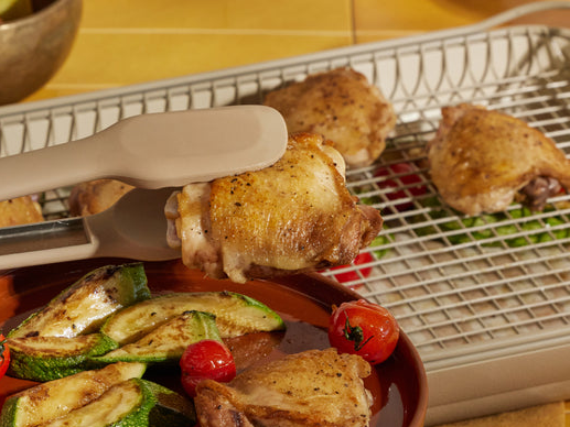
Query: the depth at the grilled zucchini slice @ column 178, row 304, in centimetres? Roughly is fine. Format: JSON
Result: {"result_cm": 79}
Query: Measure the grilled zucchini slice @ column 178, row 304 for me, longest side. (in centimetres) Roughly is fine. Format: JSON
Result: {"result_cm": 8}
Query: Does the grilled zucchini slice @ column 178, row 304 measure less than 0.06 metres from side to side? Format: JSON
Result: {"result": true}
